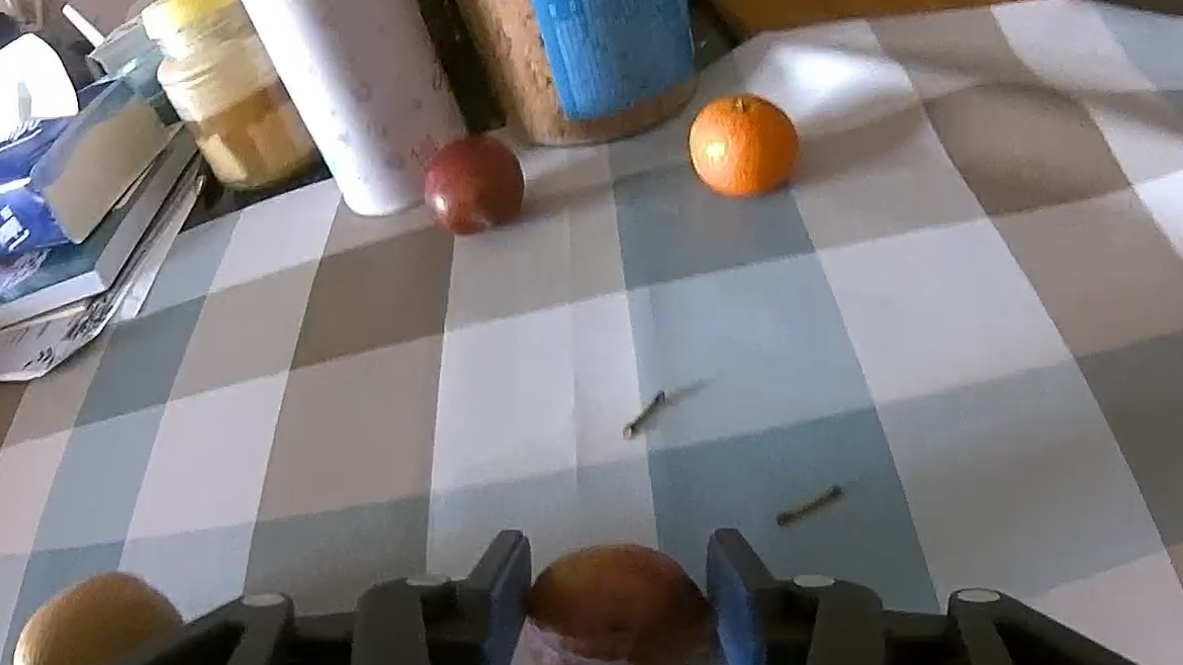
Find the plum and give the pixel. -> (474, 185)
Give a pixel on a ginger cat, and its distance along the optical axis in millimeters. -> I can't find the ginger cat in this picture.
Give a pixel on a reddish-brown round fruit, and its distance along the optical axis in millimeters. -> (621, 635), 121 mm
